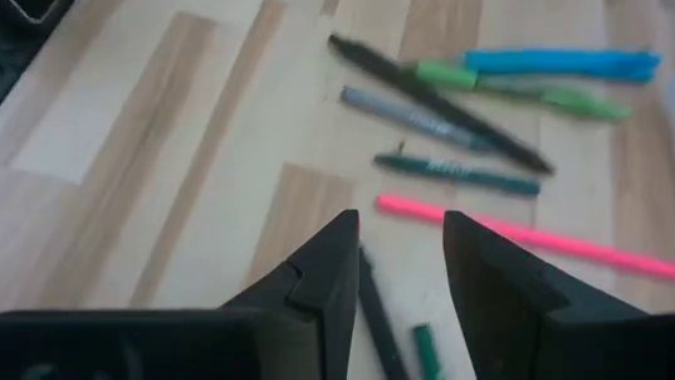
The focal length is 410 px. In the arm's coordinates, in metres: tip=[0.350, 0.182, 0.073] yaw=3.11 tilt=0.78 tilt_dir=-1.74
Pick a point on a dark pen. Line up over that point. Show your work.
Dark pen: pixel (377, 310)
Spot straight below the gripper: (359, 273)
Error right in the image ~ 0.009 m
Error up in the image ~ -0.016 m
Image right, in the arm's axes = (cos(yaw), sin(yaw)) = (cos(3.11), sin(3.11)) = (-1.000, 0.032)
Image up, in the arm's axes = (-sin(yaw), cos(yaw)) = (-0.032, -1.000)
Move = error right * image right + error up * image up = 0.009 * (-1.000, 0.032) + (-0.016) * (-0.032, -1.000) = (-0.008, 0.016) m
New position = tip + move = (0.350, 0.182) + (-0.008, 0.016) = (0.342, 0.198) m
Distance to move = sqrt((-0.008)**2 + 0.016**2) = 0.018 m
Lined up before moving (within 0.02 m)? 0.018 < 0.02, so yes
